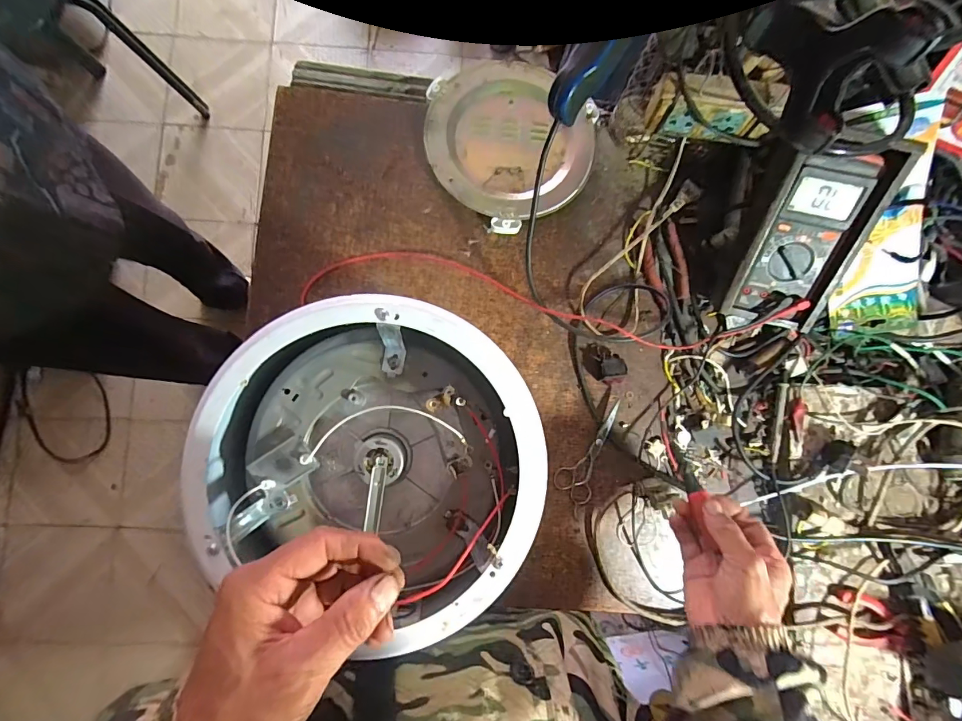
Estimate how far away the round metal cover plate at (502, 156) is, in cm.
53.5
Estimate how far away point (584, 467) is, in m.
0.506
